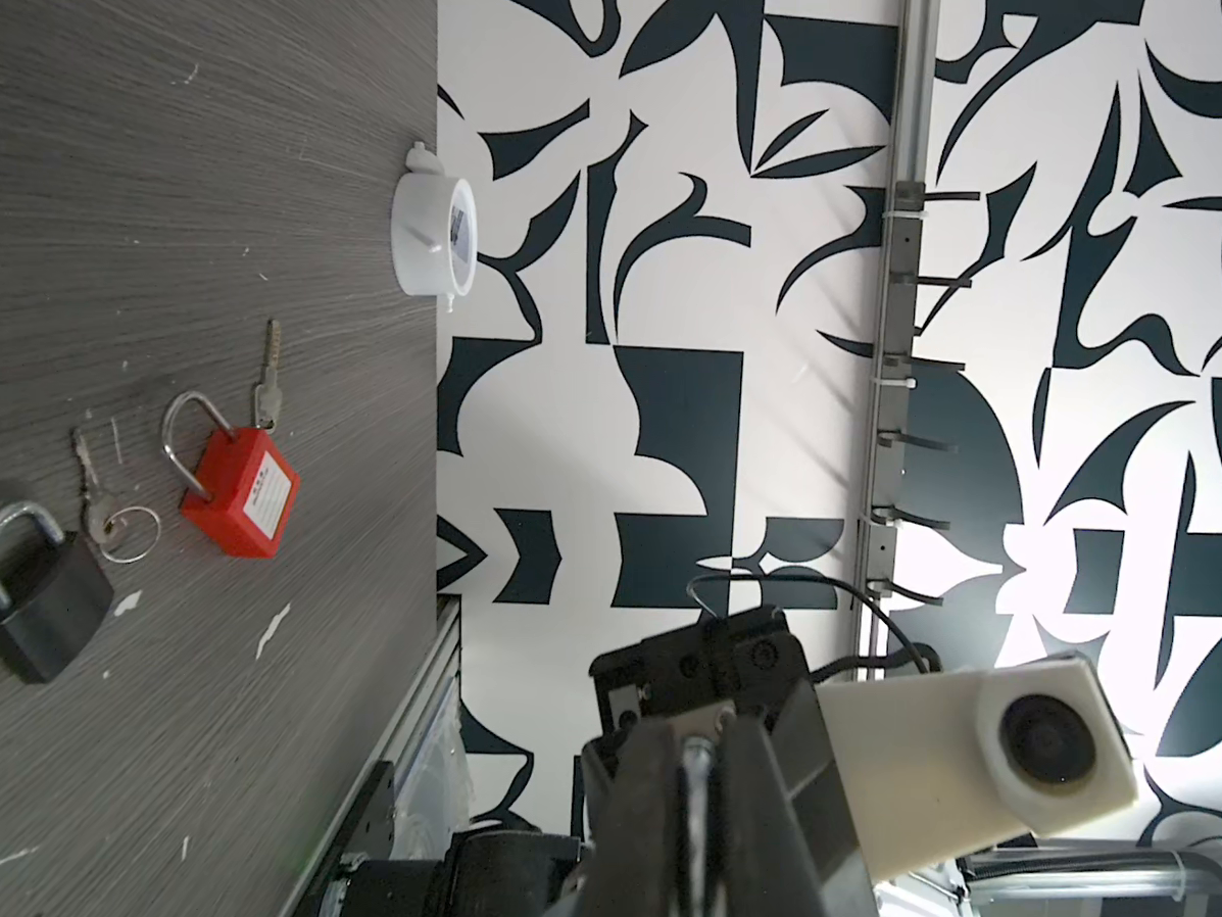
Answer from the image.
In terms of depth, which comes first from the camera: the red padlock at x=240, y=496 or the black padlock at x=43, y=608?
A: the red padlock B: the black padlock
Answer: B: the black padlock
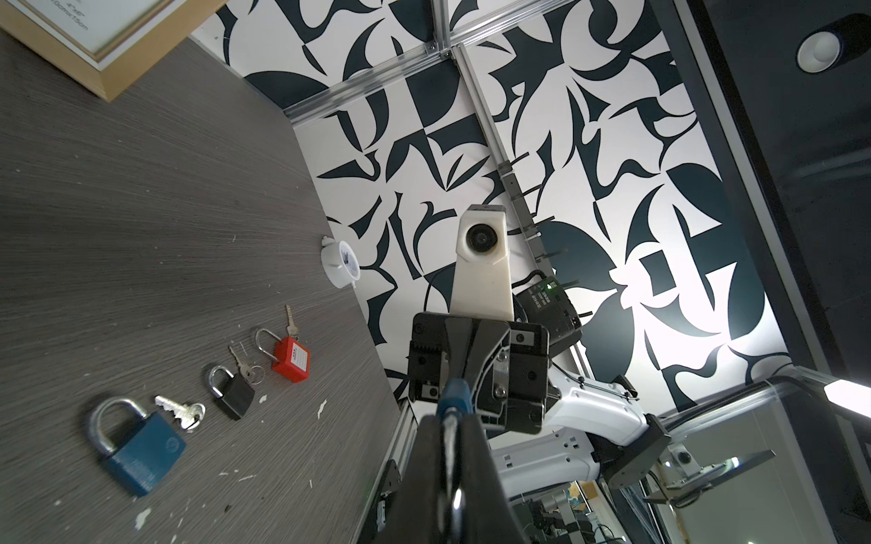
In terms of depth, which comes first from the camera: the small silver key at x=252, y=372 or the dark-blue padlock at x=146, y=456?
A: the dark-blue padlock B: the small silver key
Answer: A: the dark-blue padlock
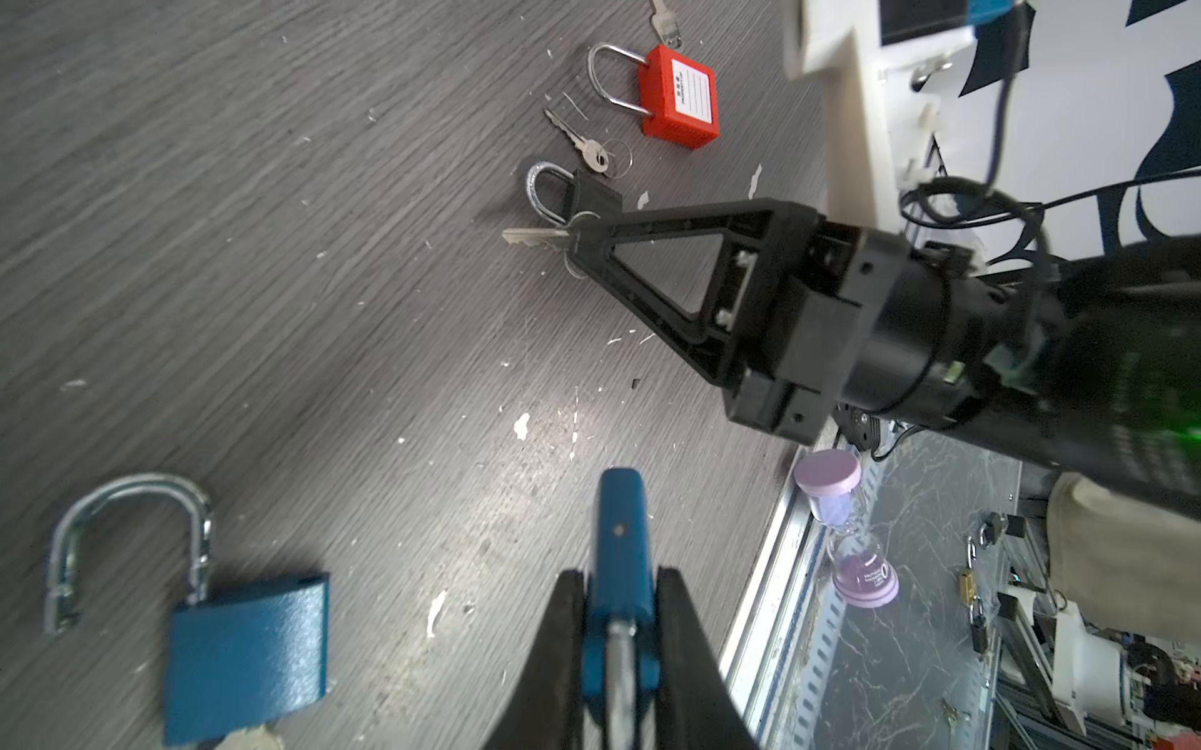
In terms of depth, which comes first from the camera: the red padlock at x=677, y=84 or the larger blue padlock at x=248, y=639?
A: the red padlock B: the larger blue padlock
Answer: B: the larger blue padlock
